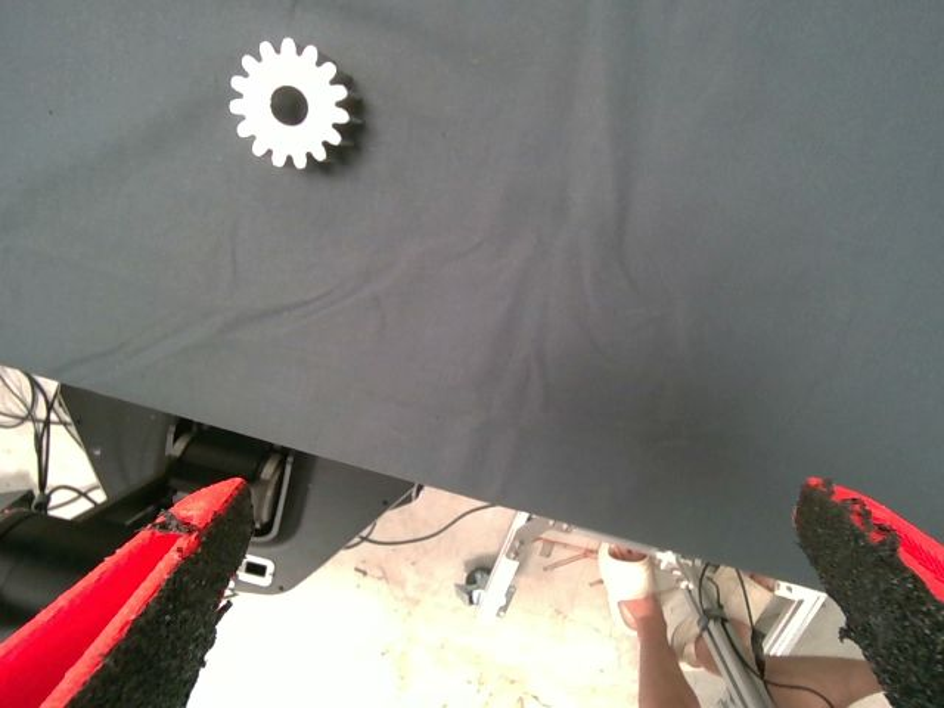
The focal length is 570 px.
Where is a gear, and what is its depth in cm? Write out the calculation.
Pixel: (289, 109)
Opposite edges: (242, 61), (333, 145)
Apparent span = √((333 − 242)² + (145 − 61)²) = 124 px
Physical span ≈ 5.2 cm
Distance = focal length × physical span / apparent span = 570 × 5.2 / 124 = 23.9 cm
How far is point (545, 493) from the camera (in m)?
0.327
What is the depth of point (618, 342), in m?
0.308
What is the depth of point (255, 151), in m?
0.257
